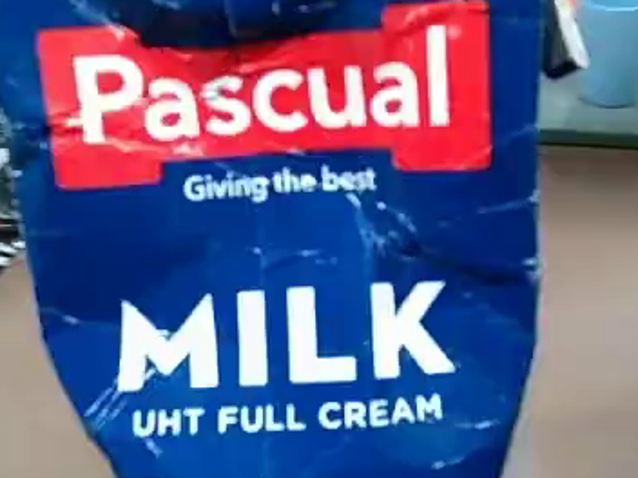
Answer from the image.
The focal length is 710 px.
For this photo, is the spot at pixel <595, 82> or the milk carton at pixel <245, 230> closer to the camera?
The closer one is the milk carton at pixel <245, 230>.
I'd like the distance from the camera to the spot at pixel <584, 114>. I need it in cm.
Depth: 64.8 cm.
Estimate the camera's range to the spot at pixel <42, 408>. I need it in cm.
49.9 cm from the camera.
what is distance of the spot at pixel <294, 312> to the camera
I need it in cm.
That's 8.4 cm.
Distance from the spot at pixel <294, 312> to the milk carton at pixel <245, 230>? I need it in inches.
Close to 0.4 in.
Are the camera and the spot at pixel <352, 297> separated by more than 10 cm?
no
